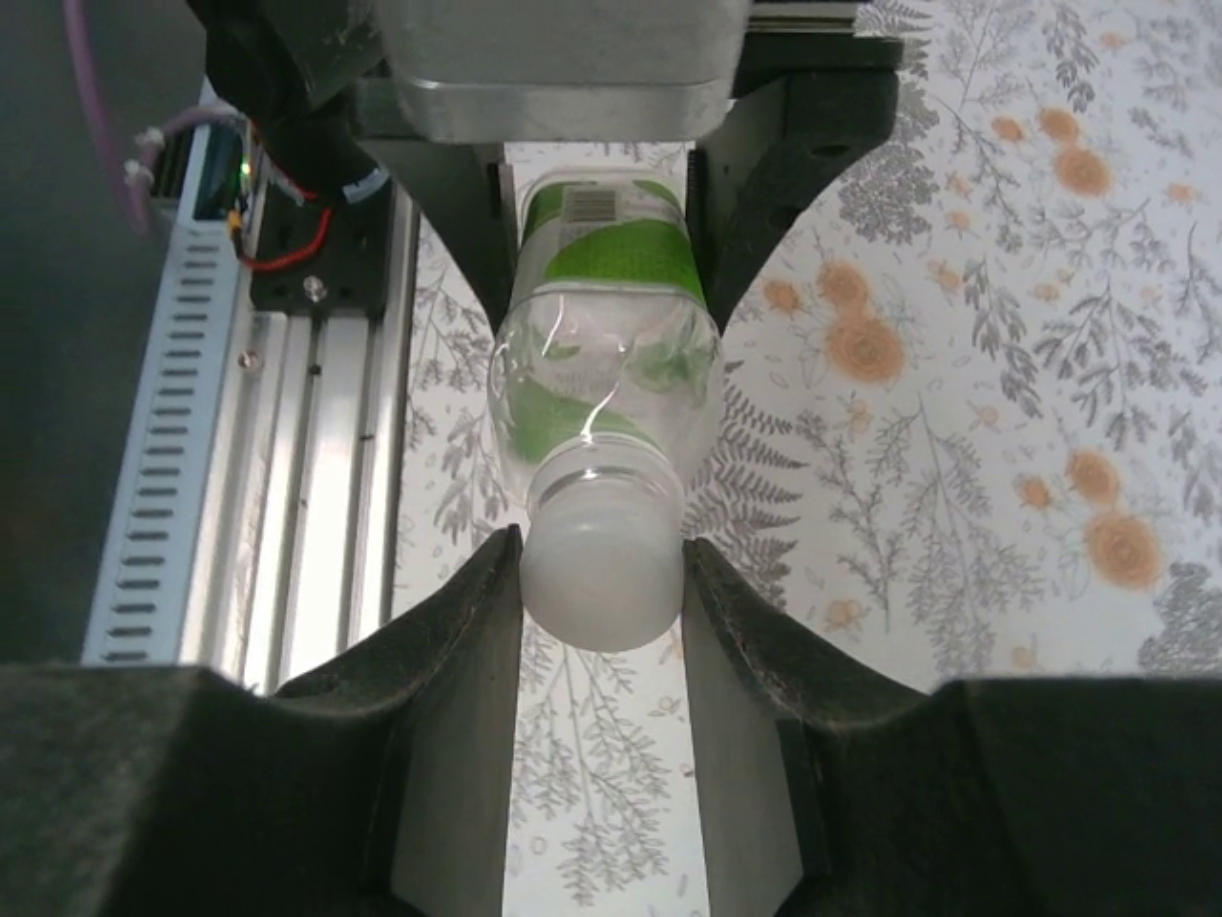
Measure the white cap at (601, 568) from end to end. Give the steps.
Real size ≈ 4.3 cm
Endpoints: (601, 438), (601, 650)
Size in the image = 650 - 438 = 212 px
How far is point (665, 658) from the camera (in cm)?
35.6
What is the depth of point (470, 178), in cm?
15.9
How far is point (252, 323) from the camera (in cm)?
40.0
